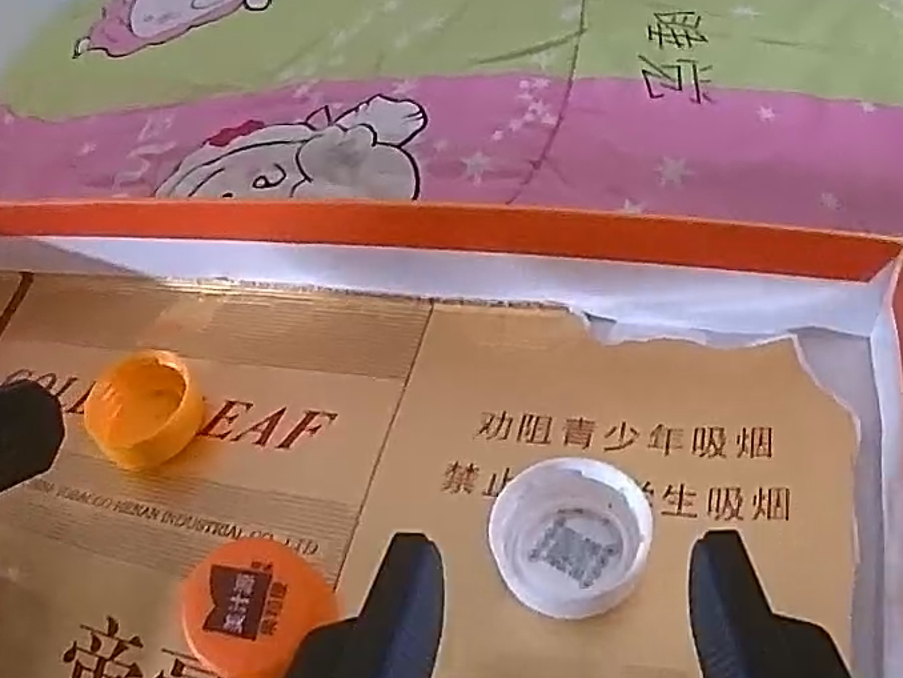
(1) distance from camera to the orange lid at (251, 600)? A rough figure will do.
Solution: 14 centimeters
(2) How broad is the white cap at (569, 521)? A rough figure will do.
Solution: 3 centimeters
